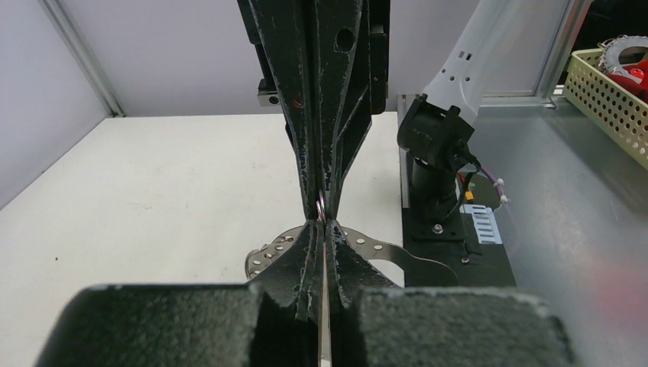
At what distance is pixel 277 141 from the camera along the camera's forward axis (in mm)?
650

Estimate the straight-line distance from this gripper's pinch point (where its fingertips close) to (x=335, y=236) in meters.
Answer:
0.032

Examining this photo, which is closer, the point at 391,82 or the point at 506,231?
the point at 506,231

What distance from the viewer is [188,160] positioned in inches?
24.85

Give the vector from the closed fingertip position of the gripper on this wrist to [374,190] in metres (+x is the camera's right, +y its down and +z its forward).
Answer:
(0.075, -0.010, 0.381)

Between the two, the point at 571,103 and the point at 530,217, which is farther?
the point at 571,103

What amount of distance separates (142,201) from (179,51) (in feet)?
1.172

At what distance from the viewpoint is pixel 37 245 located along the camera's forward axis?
0.507 meters

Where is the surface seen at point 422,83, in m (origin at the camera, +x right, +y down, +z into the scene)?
(0.199, -0.217, 0.705)

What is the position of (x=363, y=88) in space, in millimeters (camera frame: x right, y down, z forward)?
(19, -54, 184)

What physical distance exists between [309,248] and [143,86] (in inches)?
33.38

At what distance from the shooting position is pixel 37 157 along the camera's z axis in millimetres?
637

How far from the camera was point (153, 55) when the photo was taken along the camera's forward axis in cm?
73.2

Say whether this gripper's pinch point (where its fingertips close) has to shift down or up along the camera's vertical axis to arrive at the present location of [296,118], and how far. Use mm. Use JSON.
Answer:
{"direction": "up", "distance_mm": 49}

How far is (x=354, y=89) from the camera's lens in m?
0.181

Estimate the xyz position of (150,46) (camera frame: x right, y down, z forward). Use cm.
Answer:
(-38.9, -30.5, 71.8)

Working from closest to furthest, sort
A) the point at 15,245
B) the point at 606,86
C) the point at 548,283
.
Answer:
the point at 548,283, the point at 15,245, the point at 606,86

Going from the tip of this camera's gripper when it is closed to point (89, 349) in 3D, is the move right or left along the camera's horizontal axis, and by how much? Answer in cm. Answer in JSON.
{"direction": "left", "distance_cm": 2.0}

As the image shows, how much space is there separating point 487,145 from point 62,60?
0.875m

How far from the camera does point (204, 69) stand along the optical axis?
29.13 inches

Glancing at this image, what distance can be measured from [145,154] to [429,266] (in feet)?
1.898

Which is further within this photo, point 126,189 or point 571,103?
point 571,103

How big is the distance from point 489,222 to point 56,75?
86.7cm

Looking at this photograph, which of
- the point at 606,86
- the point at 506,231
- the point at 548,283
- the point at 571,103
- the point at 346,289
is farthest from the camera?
the point at 571,103

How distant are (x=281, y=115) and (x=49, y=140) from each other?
47.0 cm

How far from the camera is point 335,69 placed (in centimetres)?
14.7

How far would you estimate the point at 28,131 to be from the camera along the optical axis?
24.46 inches
